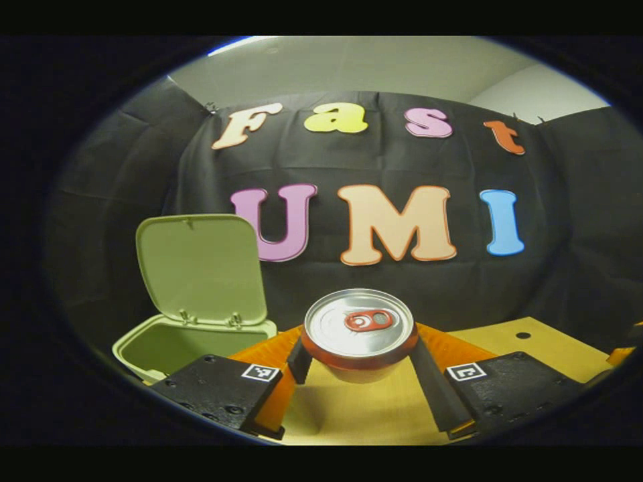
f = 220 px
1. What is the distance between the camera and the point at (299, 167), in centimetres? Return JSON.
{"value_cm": 66.2}
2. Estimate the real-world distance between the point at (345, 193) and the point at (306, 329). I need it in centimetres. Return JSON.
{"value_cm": 55.5}
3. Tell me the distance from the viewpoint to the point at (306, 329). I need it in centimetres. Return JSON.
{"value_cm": 11.3}
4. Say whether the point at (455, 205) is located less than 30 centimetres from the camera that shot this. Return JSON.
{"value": false}
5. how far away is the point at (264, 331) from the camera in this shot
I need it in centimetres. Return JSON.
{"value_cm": 25.8}
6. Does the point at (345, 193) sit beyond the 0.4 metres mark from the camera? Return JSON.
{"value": true}
